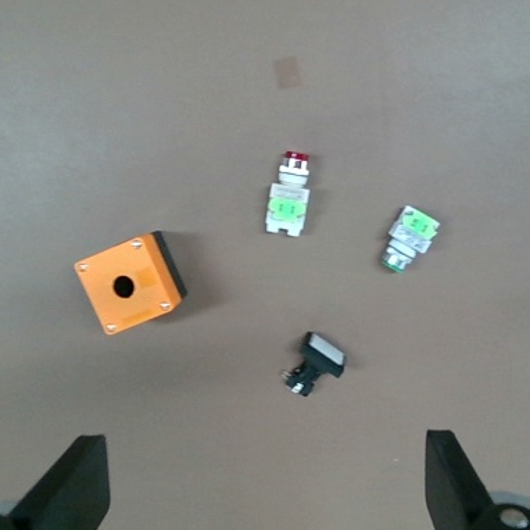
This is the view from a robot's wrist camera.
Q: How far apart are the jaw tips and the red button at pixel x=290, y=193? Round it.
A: 38 cm
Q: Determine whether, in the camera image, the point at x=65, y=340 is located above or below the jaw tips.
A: above
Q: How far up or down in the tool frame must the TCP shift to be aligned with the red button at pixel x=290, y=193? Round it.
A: up by 8 cm
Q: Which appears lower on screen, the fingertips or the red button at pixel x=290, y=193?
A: the fingertips
